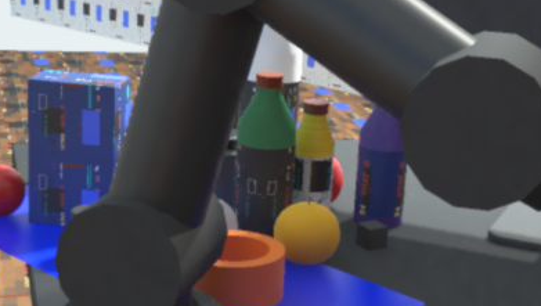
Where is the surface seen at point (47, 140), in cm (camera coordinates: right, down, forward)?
(-24.6, -1.4, 130.0)

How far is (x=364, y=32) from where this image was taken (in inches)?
32.41

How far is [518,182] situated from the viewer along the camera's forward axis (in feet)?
2.538

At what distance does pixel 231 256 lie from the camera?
1182 mm

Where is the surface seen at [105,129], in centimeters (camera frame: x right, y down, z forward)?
(-18.0, -2.6, 128.5)

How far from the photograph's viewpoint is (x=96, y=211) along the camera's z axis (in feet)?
3.070

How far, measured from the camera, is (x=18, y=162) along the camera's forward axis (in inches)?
61.48

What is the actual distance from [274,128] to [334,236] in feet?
0.447

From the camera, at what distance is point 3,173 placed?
1323 mm

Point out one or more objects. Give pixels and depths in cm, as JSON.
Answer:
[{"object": "box", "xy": [72, 140], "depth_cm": 129.5}, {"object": "cube", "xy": [371, 236], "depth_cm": 128.7}]

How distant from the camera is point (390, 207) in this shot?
4.462 feet

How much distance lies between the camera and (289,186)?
4.205 feet
